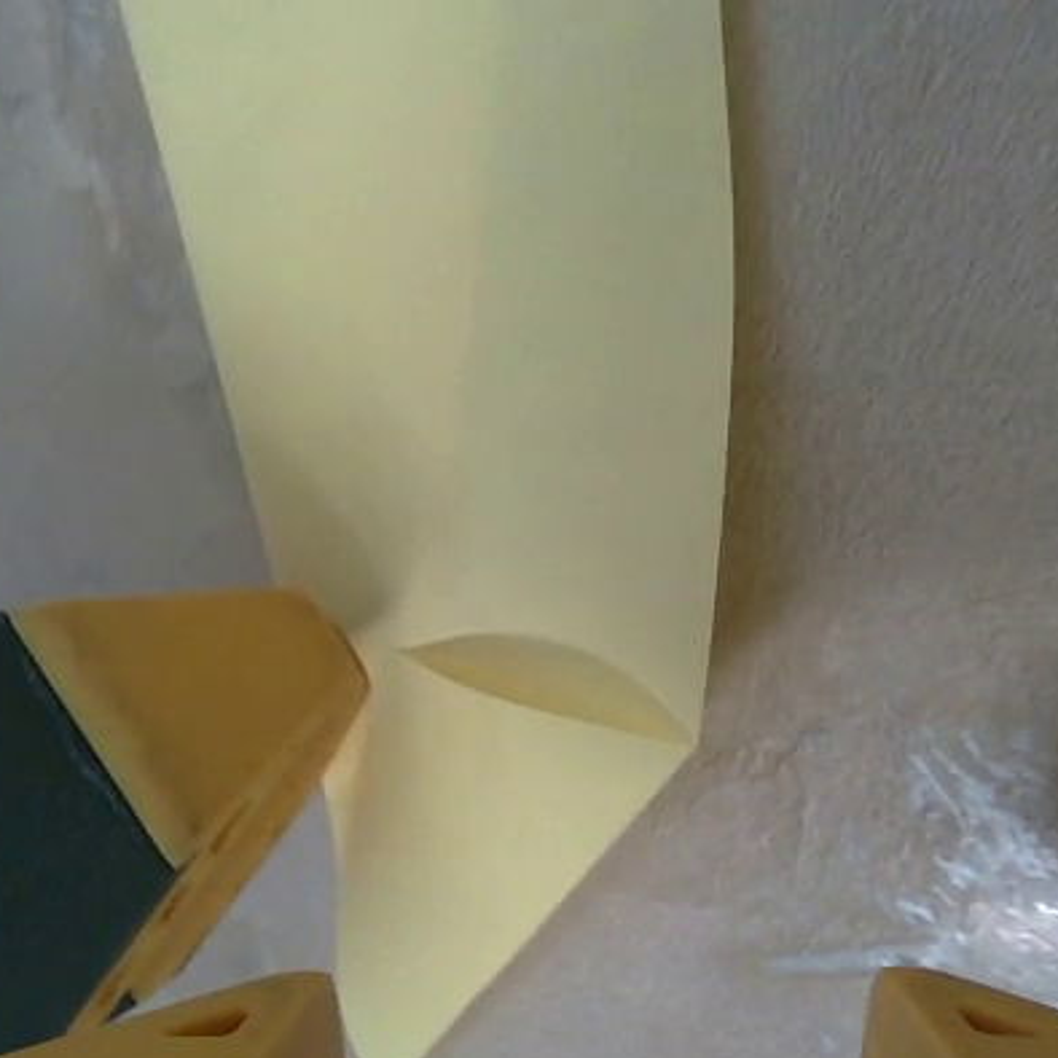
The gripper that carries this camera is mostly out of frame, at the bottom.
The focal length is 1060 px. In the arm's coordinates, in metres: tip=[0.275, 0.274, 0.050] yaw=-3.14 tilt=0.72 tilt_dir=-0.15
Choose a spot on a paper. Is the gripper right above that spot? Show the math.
Paper: at (471, 350)
Spot straight below the gripper: (823, 849)
Gap right in the image ≈ -0.053 m
Gap up in the image ≈ 0.051 m
Image right, in the arm's axes = (cos(yaw), sin(yaw)) = (cos(-3.14), sin(-3.14)) = (-1.000, -0.002)
Image up, in the arm's axes = (-sin(yaw), cos(yaw)) = (0.002, -1.000)
Move = gap right × image right + gap up × image up = -0.053 × (-1.000, -0.002) + 0.051 × (0.002, -1.000) = (0.053, -0.051) m
Goal = tip + move = (0.275, 0.274) + (0.053, -0.051) = (0.328, 0.223) m
Length of the move = √(0.053² + (-0.051)²) = 0.074 m
Lined up (within 0.02 m)? 0.074 ≥ 0.02, so no
